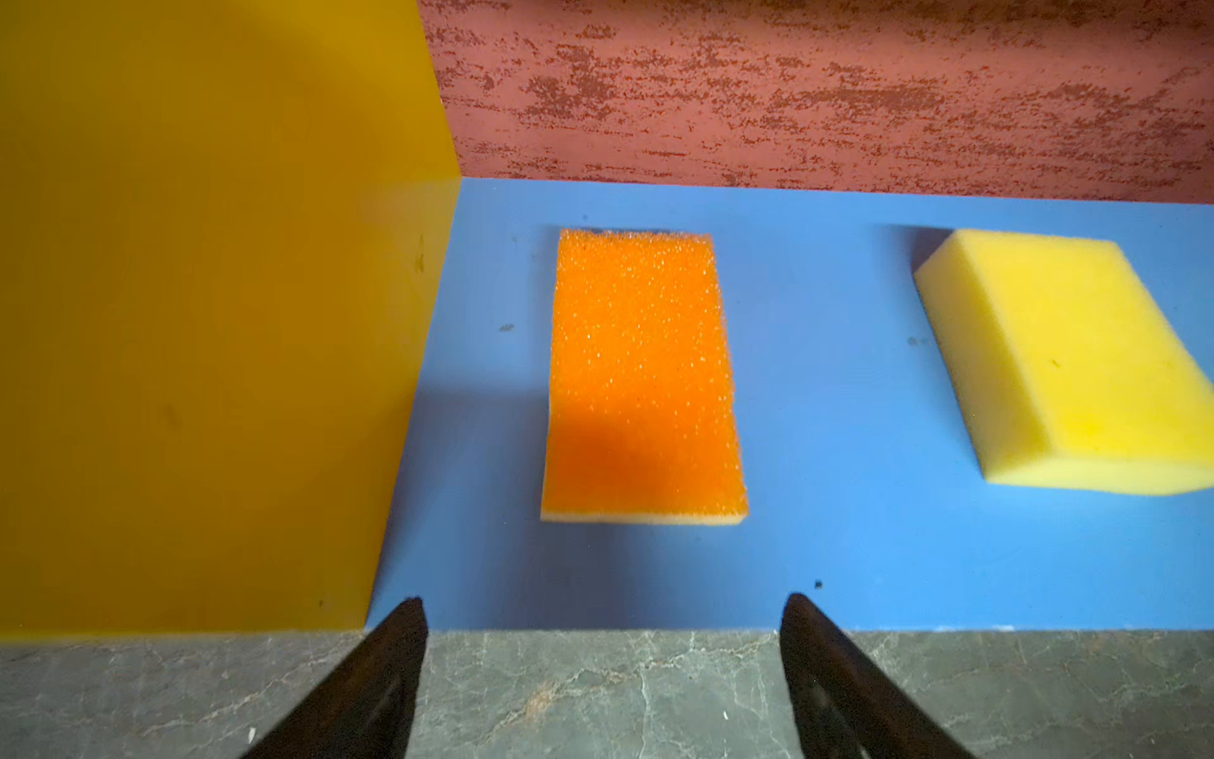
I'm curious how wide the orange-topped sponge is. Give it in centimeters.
around 7 cm

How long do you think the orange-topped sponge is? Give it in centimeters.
around 12 cm

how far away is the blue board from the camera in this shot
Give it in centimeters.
around 15 cm

